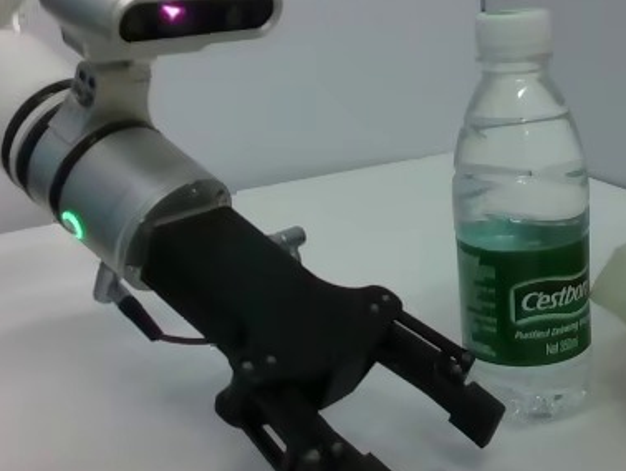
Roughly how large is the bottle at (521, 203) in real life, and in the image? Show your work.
True size ~ 17.7 cm
Endpoints: (518, 10), (525, 420)
Apparent size = sqrt((525 - 518)**2 + (420 - 10)**2) = 410 px
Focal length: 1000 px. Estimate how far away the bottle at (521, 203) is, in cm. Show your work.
Depth = focal length * true size / apparent size = 1000 * 17.7 / 410 = 43.2 cm
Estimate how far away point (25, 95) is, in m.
0.419
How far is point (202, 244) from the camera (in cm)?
38.0
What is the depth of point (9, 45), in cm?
44.1
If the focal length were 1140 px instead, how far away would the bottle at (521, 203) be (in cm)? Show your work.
Depth = focal length * true size / apparent size = 1140 * 17.7 / 410 = 49.2 cm
